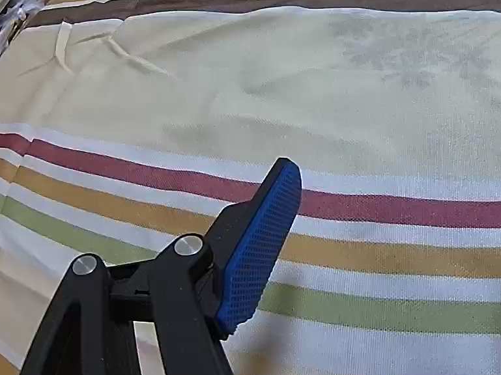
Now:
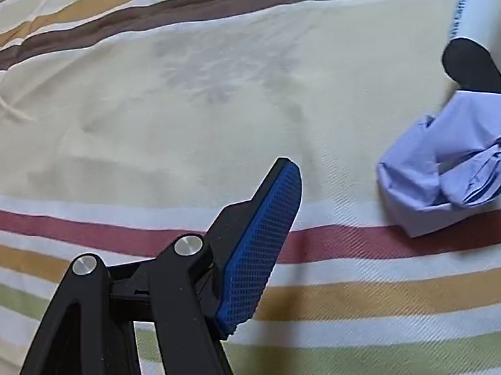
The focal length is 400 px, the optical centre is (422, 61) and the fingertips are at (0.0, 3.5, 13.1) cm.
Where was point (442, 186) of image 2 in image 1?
out of view
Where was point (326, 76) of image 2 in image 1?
out of view
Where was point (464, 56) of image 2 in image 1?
out of view
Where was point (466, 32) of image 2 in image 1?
out of view
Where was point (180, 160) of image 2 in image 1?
[379, 133]
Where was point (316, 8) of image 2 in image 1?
[498, 18]
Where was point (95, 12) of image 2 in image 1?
out of view
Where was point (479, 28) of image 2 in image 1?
out of view
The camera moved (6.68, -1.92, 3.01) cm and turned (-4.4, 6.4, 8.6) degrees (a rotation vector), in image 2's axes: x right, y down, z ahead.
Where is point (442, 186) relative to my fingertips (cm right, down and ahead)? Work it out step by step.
Match in image 1: out of view, so can't triangulate
Depth: about 11.8 cm
Right of the camera = (x - centre x) * depth / focal length = (442 - 422) * 11.8 / 400 = 0.6 cm
Down from the camera = (y - centre y) * depth / focal length = (186 - 61) * 11.8 / 400 = 3.7 cm
From the fingertips = (right, down, depth) - fingertips = (0.6, 3.7, 11.8) - (0.0, 3.5, 13.1) = (0.6, 0.2, -1.3) cm
Would closing now pinch that exact spot? yes
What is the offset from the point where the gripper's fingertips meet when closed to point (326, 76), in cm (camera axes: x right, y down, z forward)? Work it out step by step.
Match in image 1: out of view, so can't triangulate
Depth: about 16.9 cm
Right of the camera = (x - centre x) * depth / focal length = (326 - 422) * 16.9 / 400 = -4.1 cm
Down from the camera = (y - centre y) * depth / focal length = (76 - 61) * 16.9 / 400 = 0.6 cm
From the fingertips = (right, down, depth) - fingertips = (-4.1, 0.6, 16.9) - (0.0, 3.5, 13.1) = (-4.1, -2.9, 3.8) cm
Would closing now pinch that exact spot? no
